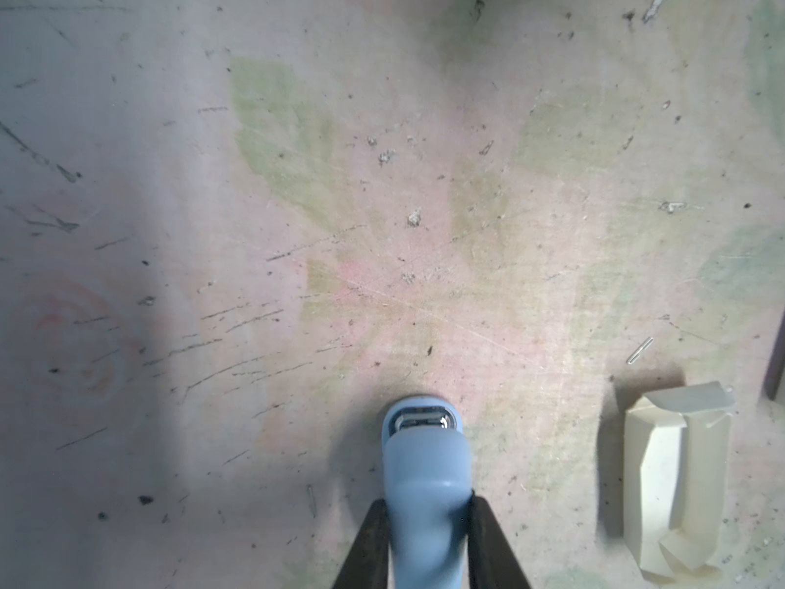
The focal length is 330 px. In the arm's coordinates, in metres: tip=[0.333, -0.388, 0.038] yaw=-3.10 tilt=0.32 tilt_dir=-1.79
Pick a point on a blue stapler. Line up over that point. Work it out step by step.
Blue stapler: pixel (425, 459)
Where the gripper would land: (423, 513)
Gap right in the picture ≈ 0.000 m
Gap up in the picture ≈ 0.016 m
Picture right, in the arm's axes = (cos(yaw), sin(yaw)) = (cos(-3.10), sin(-3.10)) = (-0.999, -0.042)
Picture up, in the arm's axes = (-sin(yaw), cos(yaw)) = (0.042, -0.999)
Move = gap right × picture right + gap up × picture up = 0.000 × (-0.999, -0.042) + 0.016 × (0.042, -0.999) = (0.001, -0.016) m
Goal = tip + move = (0.333, -0.388) + (0.001, -0.016) = (0.334, -0.404) m
Distance to move = √(0.001² + (-0.016)²) = 0.016 m
Lined up to begin with (within 0.02 m)? 0.016 < 0.02, so yes
